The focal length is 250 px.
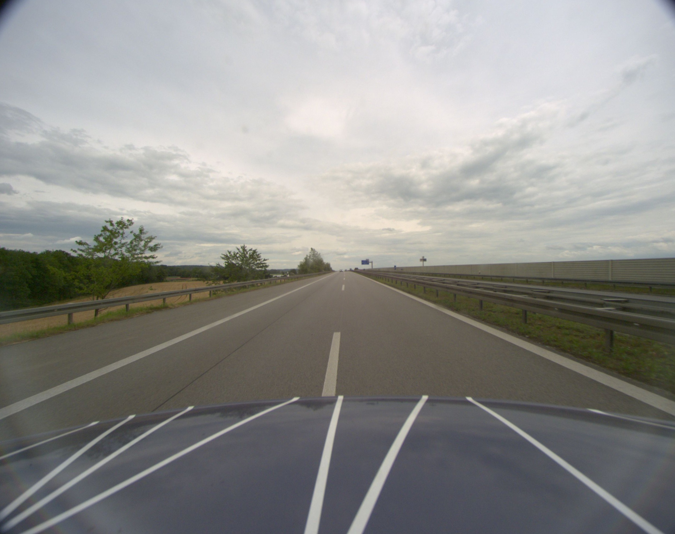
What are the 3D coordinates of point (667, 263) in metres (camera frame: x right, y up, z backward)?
(20.86, 0.20, -15.47)

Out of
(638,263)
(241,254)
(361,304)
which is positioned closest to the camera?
(361,304)

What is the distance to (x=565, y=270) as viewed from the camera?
2258cm

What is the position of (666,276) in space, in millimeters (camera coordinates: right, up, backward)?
(20869, -622, -15482)

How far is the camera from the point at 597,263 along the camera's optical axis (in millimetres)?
19756

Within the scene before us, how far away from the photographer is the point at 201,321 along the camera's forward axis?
8.73m

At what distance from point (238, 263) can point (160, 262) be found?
1536 centimetres

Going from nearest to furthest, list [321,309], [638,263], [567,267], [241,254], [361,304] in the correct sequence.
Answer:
1. [321,309]
2. [361,304]
3. [638,263]
4. [567,267]
5. [241,254]

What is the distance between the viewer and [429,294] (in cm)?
1369

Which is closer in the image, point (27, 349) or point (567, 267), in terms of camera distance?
point (27, 349)

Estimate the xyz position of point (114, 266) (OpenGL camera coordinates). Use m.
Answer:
(-11.89, 0.00, -13.53)

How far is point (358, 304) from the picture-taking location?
11001 mm

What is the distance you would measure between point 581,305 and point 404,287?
12415 millimetres

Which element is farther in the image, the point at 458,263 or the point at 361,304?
the point at 458,263

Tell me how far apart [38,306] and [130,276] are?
95053mm

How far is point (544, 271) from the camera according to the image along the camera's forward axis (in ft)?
81.8

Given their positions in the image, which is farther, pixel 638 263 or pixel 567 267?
pixel 567 267

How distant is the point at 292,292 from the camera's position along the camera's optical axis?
1856cm

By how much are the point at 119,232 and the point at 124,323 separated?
7.66 meters

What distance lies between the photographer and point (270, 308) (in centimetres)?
1121

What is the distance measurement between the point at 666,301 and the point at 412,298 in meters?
12.0

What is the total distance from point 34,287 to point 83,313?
10272 centimetres

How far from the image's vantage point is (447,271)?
47487mm
